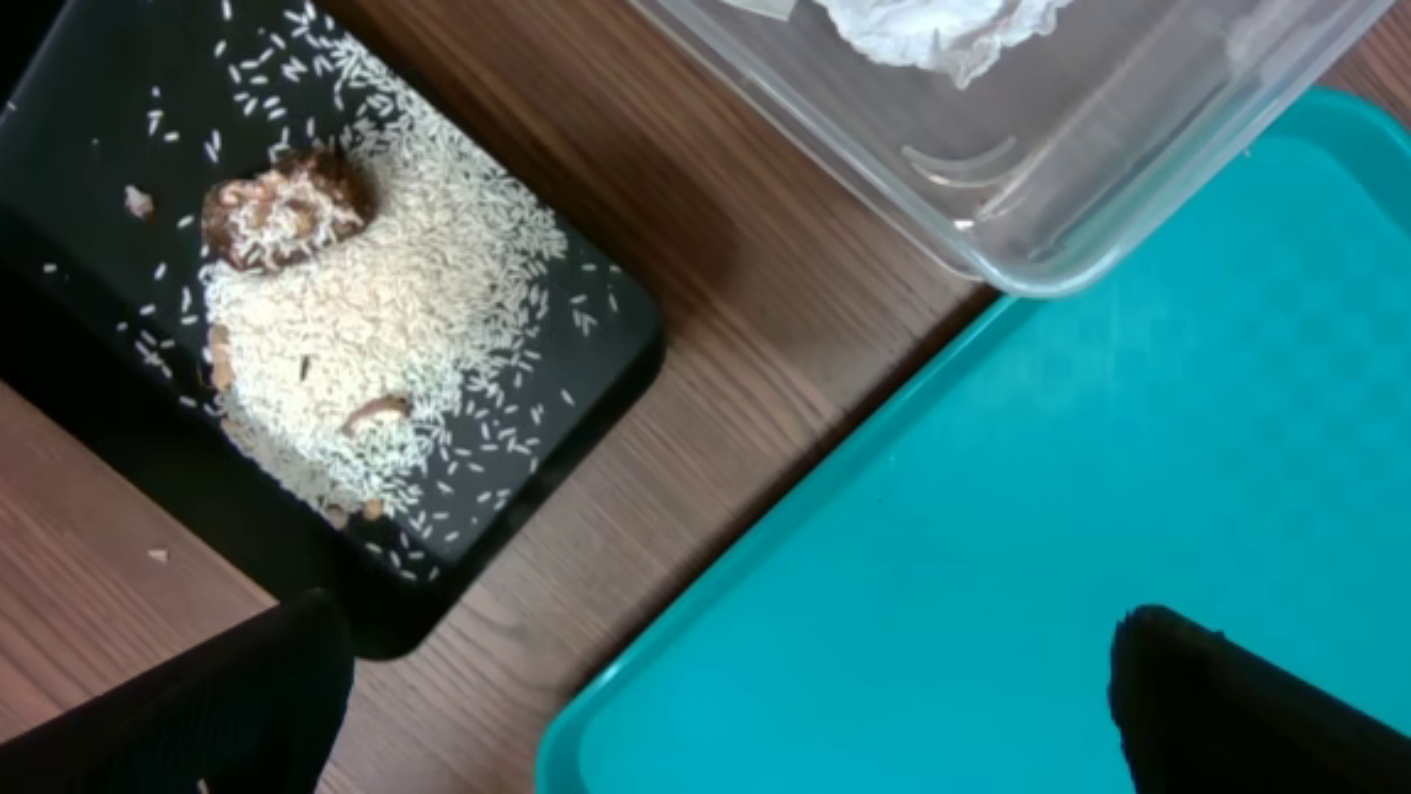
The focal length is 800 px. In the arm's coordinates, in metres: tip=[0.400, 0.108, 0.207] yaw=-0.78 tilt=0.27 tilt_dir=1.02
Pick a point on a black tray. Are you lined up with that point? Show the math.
Black tray: at (52, 126)
Where the gripper would land: (767, 334)
Offset right in the image ~ -0.283 m
Offset up in the image ~ 0.077 m
Image right, in the arm's axes = (cos(yaw), sin(yaw)) = (cos(-0.78), sin(-0.78)) = (0.711, -0.703)
Image up, in the arm's axes = (-sin(yaw), cos(yaw)) = (0.703, 0.711)
Move = offset right * image right + offset up * image up = -0.283 * (0.711, -0.703) + 0.077 * (0.703, 0.711) = (-0.147, 0.254) m
Goal = tip + move = (0.400, 0.108) + (-0.147, 0.254) = (0.253, 0.362) m
Length of the move = sqrt((-0.147)**2 + 0.254**2) = 0.293 m
Lined up (within 0.02 m)? 0.293 >= 0.02, so no
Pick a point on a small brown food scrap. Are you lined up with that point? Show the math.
Small brown food scrap: at (281, 215)
Where the gripper would land: (767, 334)
Offset right in the image ~ -0.174 m
Offset up in the image ~ 0.045 m
Image right, in the arm's axes = (cos(yaw), sin(yaw)) = (cos(-0.78), sin(-0.78)) = (0.711, -0.703)
Image up, in the arm's axes = (-sin(yaw), cos(yaw)) = (0.703, 0.711)
Move = offset right * image right + offset up * image up = -0.174 * (0.711, -0.703) + 0.045 * (0.703, 0.711) = (-0.092, 0.154) m
Goal = tip + move = (0.400, 0.108) + (-0.092, 0.154) = (0.308, 0.262) m
Length of the move = sqrt((-0.092)**2 + 0.154**2) = 0.179 m
Lined up (within 0.02 m)? 0.179 >= 0.02, so no
